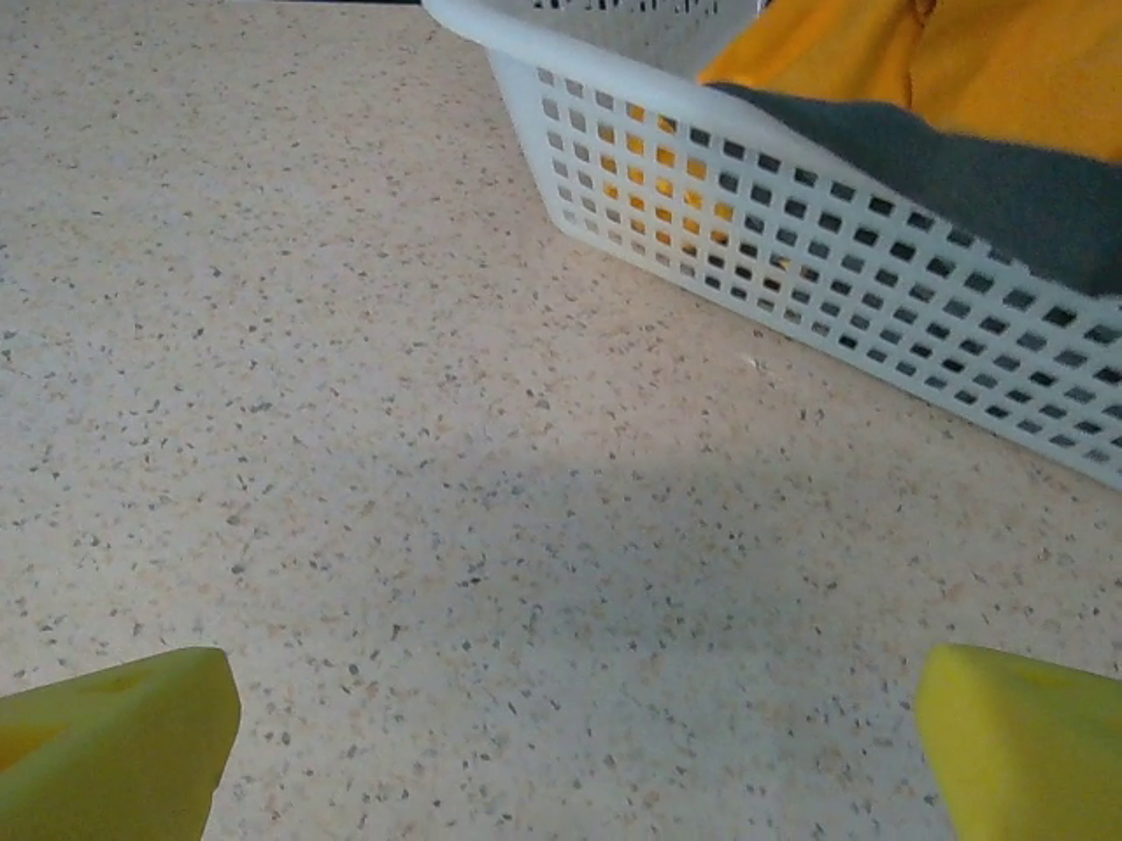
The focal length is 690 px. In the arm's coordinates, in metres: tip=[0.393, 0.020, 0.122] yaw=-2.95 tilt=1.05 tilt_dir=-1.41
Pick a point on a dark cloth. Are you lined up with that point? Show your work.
Dark cloth: pixel (982, 184)
Where the gripper would land if it went straight down: (558, 783)
Gap right in the image ≈ 0.086 m
Gap up in the image ≈ 0.097 m
Image right, in the arm's axes = (cos(yaw), sin(yaw)) = (cos(-2.95), sin(-2.95)) = (-0.982, -0.190)
Image up, in the arm's axes = (-sin(yaw), cos(yaw)) = (0.190, -0.982)
Move = gap right × image right + gap up × image up = 0.086 × (-0.982, -0.190) + 0.097 × (0.190, -0.982) = (-0.066, -0.112) m
Target = tip + move = (0.393, 0.020) + (-0.066, -0.112) = (0.327, -0.092) m
Distance to move = √((-0.066)² + (-0.112)²) = 0.130 m
Lined up (within 0.02 m)? 0.130 ≥ 0.02, so no
